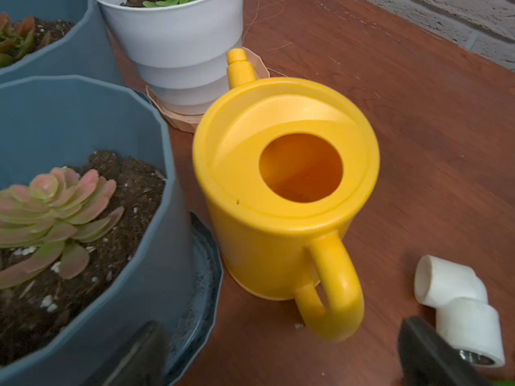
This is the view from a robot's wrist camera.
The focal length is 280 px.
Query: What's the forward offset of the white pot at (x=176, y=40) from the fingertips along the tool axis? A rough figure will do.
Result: roughly 0.18 m
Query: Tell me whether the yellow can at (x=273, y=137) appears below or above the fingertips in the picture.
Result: above
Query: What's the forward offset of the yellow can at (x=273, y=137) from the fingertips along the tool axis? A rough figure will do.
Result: roughly 0.08 m
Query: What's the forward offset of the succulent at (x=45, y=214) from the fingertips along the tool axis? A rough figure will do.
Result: roughly 0.05 m
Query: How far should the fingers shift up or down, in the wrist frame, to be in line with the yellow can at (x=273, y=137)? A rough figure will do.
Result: 0.04 m up
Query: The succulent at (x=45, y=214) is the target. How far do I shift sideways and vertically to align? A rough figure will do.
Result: 0.12 m left, 0.01 m up
